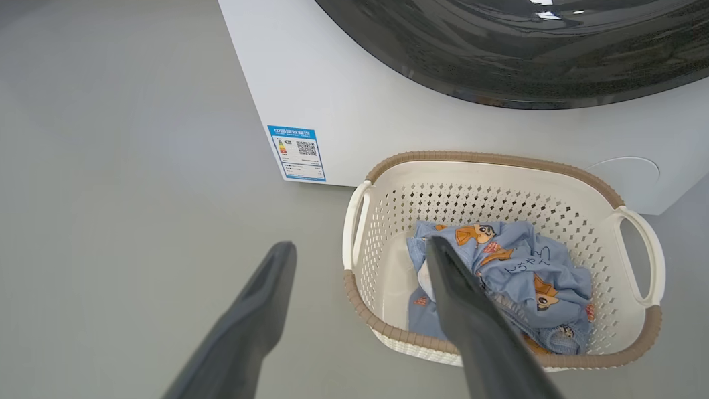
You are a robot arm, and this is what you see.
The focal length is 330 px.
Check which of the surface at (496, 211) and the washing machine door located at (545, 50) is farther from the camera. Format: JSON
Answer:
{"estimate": "surface at (496, 211)"}
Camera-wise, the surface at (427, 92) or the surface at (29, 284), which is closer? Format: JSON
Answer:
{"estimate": "surface at (427, 92)"}
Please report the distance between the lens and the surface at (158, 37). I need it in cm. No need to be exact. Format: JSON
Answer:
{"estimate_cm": 85}
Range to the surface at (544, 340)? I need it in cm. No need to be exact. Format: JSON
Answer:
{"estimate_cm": 33}
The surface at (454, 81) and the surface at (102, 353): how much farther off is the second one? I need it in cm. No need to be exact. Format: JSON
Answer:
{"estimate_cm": 12}
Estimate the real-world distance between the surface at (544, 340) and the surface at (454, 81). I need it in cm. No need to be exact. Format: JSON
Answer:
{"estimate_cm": 28}
